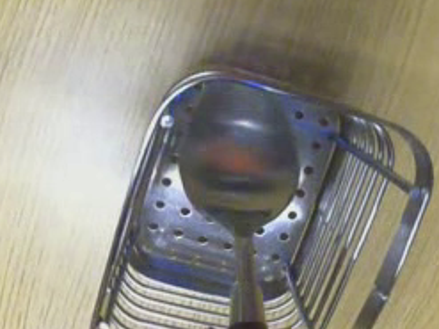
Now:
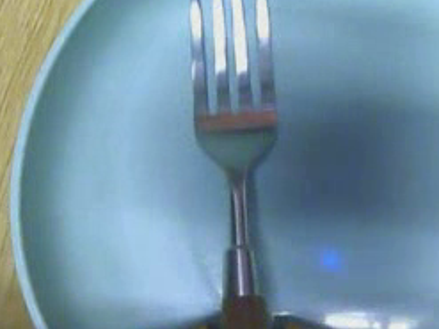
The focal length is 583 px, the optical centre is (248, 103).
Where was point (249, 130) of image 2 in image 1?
out of view
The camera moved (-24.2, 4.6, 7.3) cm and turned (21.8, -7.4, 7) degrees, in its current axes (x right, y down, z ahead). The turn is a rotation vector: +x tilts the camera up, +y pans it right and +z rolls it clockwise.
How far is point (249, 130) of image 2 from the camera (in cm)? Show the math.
Match in image 1: out of view, so can't triangulate
Depth by eye ≈ 17.1 cm
